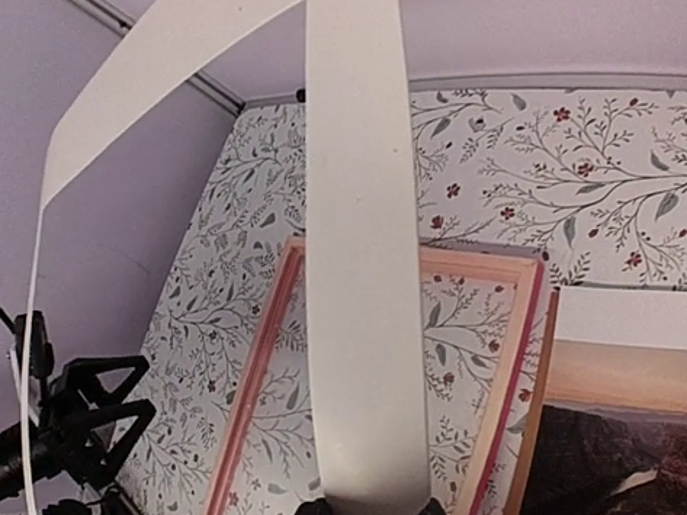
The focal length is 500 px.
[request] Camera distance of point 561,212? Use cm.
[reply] 43.8 centimetres
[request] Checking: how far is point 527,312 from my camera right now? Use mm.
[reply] 413 millimetres
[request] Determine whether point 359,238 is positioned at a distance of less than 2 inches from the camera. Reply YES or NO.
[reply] NO
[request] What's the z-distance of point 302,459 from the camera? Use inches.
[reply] 20.4 inches
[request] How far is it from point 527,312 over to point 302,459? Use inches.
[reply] 11.5 inches
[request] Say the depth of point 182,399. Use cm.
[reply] 68.9 centimetres
